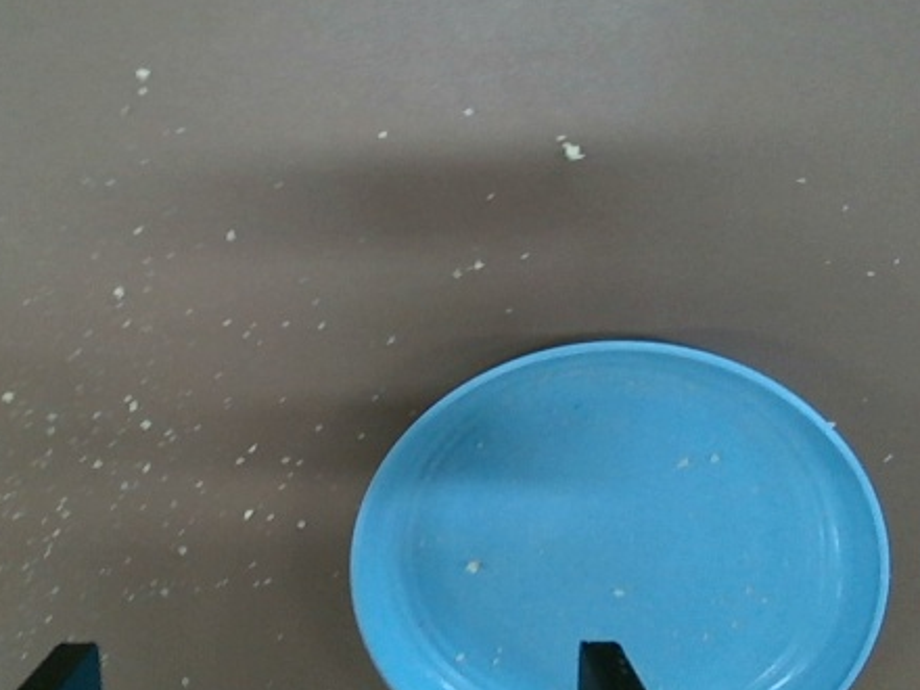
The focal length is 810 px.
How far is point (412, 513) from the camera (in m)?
0.320
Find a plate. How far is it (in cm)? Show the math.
Position in the image: (645, 498)
Edges: (356, 610), (878, 510)
Size in pixels = sqrt((878 - 356)**2 + (610 - 510)**2) = 531 px
Actual size ~ 19.7 cm
Depth = focal length * actual size / size in pixels = 810 * 19.7 / 531 = 30.1 cm
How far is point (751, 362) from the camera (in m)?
0.300
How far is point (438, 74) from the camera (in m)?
0.281
